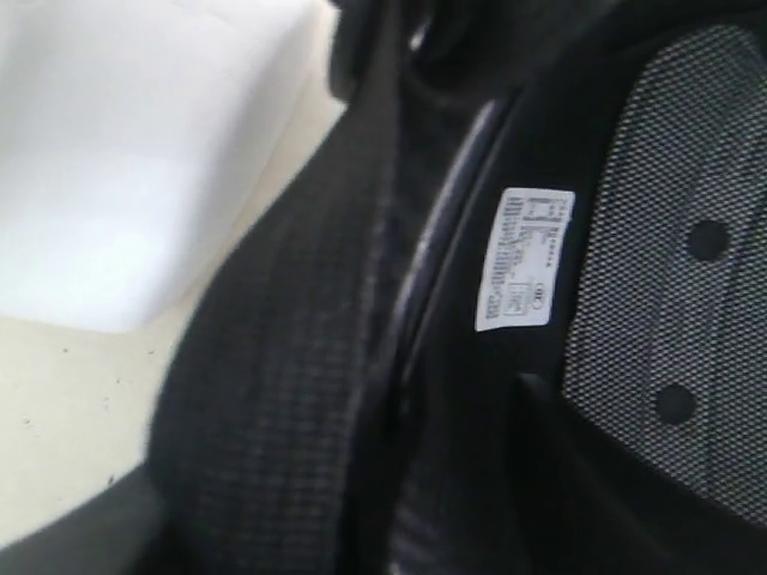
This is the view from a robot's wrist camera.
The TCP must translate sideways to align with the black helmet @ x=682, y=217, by nine centimetres to the right.
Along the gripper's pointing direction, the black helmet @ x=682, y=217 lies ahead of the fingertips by seven centimetres.
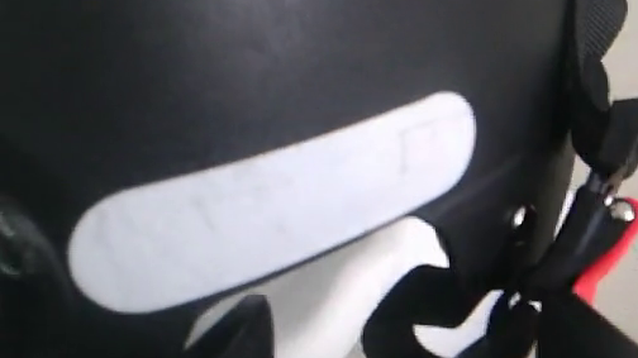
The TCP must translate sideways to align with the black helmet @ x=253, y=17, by two centimetres to the left.
